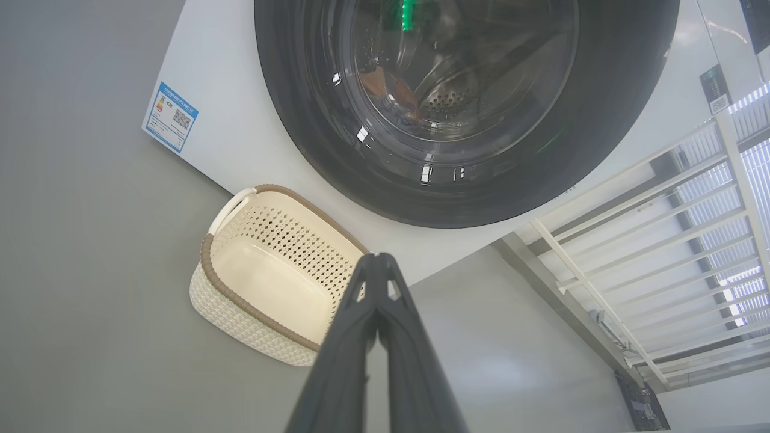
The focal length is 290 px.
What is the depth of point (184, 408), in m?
0.348
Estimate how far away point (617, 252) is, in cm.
150.5
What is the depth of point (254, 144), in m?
0.473
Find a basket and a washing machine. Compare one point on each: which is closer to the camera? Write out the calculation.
Basket: pixel (281, 254), depth ≈ 56.7 cm
Washing machine: pixel (437, 113), depth ≈ 43.5 cm
Depths: 43.5 < 56.7
Closer to the camera: washing machine
